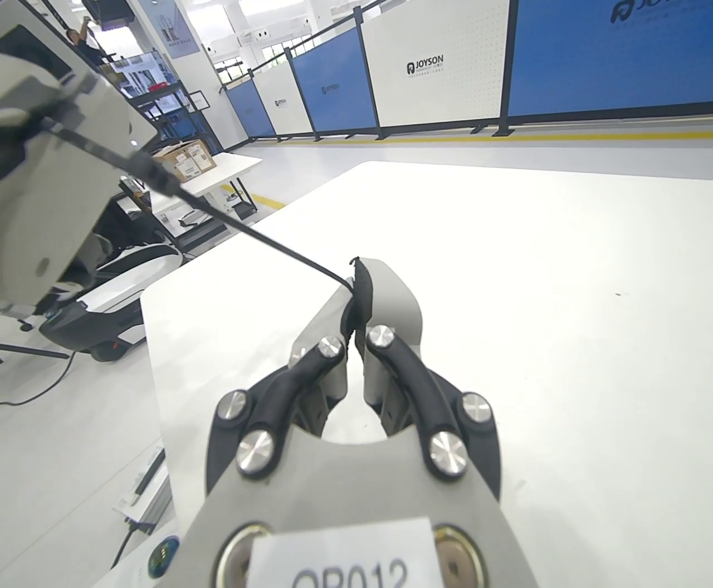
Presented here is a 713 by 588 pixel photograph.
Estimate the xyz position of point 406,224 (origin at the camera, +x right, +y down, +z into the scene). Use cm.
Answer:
(7.0, -8.7, 38.0)

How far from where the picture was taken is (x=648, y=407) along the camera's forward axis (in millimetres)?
158

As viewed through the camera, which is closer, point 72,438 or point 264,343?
point 264,343

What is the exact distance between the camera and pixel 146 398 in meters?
1.231

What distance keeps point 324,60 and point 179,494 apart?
3.680 meters

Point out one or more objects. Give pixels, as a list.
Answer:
- zip tie (234,223)

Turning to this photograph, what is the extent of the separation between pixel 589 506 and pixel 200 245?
8.499 ft

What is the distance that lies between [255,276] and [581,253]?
1.341 ft

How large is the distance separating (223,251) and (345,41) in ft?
10.047

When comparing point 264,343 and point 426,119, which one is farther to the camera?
point 426,119

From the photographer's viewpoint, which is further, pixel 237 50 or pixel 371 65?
pixel 237 50

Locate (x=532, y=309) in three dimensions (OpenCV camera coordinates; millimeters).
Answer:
(156, 25, 228)

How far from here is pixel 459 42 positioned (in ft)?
6.176

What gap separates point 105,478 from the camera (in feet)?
3.315

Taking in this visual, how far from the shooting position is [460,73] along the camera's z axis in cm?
200.4

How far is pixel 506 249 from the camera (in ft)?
0.948

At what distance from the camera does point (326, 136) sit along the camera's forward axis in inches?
135.95

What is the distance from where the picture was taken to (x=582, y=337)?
0.199 m
